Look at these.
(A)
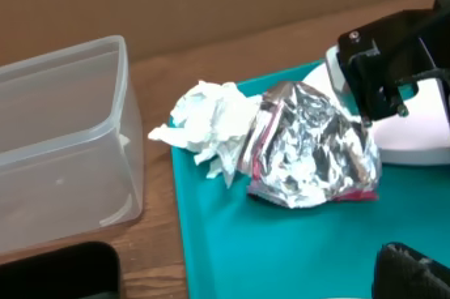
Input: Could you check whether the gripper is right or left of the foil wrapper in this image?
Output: left
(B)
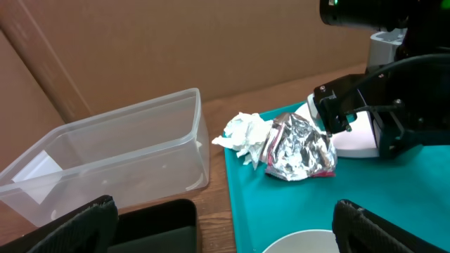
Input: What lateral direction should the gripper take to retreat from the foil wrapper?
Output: left
